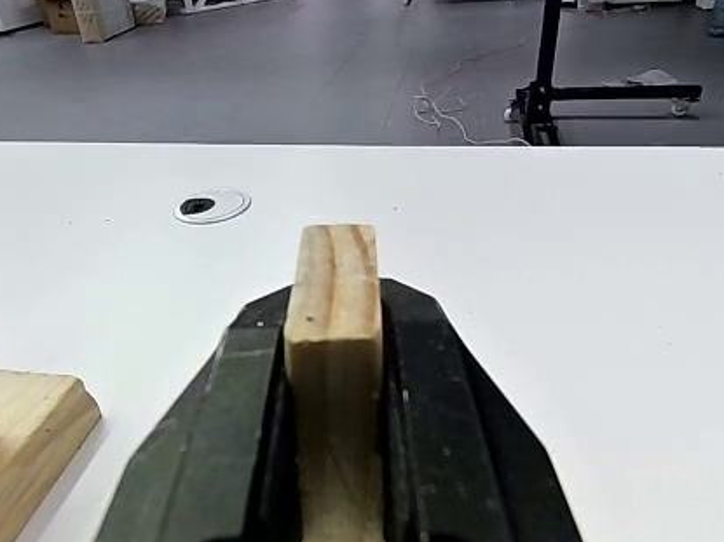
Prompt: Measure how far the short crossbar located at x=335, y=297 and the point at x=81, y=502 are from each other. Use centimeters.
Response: Approximately 16.6 centimetres

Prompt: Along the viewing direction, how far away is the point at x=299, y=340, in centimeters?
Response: Approximately 6.7 centimetres

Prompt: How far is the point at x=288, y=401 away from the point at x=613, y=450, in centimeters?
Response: Approximately 17.3 centimetres

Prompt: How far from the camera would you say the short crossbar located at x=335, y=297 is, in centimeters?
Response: Approximately 7.5 centimetres

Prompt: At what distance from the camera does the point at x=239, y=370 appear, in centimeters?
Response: Approximately 6.6 centimetres

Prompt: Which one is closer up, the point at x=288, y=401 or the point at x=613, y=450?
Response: The point at x=288, y=401

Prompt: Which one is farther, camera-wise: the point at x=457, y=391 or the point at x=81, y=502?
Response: The point at x=81, y=502

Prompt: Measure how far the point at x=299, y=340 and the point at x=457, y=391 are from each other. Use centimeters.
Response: Approximately 2.0 centimetres

